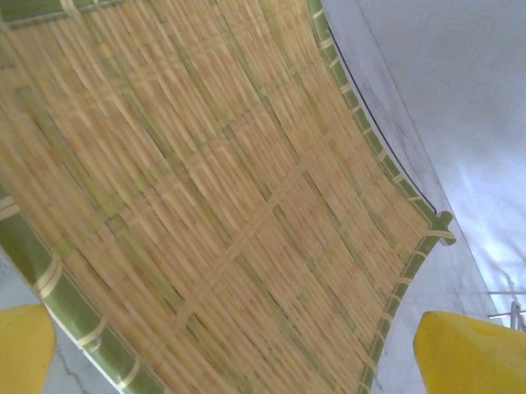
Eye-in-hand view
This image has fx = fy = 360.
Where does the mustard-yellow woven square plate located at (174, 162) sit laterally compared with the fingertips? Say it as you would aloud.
two centimetres to the left
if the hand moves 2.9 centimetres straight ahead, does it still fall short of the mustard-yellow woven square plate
yep
